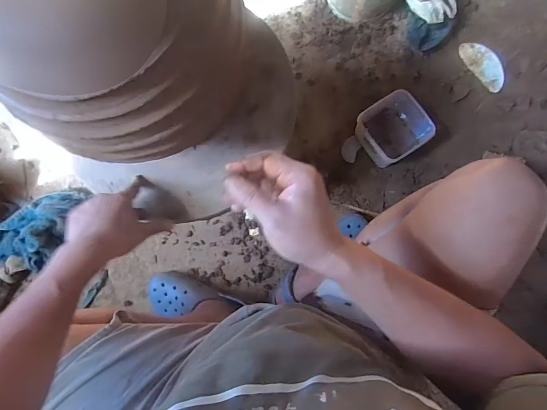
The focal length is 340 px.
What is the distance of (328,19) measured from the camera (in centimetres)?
84.2

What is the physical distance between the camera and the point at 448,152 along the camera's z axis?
808 millimetres

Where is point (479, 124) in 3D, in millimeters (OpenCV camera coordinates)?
(488, -190, 806)

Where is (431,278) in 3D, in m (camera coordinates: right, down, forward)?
(0.205, 0.095, 0.443)

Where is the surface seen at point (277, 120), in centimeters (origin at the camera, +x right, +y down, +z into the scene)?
(0.7, -14.2, 57.5)

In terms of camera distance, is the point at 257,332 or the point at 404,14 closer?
the point at 257,332

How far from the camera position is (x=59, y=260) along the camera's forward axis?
0.400 meters

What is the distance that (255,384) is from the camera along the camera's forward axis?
299mm

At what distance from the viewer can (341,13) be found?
81.9cm

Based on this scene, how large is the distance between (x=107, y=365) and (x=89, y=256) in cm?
16.7

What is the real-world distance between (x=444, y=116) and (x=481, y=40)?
0.689 feet

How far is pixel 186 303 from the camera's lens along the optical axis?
73.4 cm

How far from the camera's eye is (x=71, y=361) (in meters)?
0.463

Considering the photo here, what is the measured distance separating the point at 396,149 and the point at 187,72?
65.0 centimetres

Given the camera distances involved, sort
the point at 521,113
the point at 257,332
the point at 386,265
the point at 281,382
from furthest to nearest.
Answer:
the point at 521,113
the point at 257,332
the point at 386,265
the point at 281,382

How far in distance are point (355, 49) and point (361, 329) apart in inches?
26.42

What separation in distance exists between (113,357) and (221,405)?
278 millimetres

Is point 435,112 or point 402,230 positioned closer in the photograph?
point 402,230

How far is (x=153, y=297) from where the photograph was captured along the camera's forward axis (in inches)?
29.95

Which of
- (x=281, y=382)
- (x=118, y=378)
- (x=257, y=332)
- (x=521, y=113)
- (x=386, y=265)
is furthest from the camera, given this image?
(x=521, y=113)

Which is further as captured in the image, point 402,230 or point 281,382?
point 402,230

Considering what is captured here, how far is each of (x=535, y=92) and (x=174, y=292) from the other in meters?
0.936

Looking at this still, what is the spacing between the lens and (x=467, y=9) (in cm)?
82.4
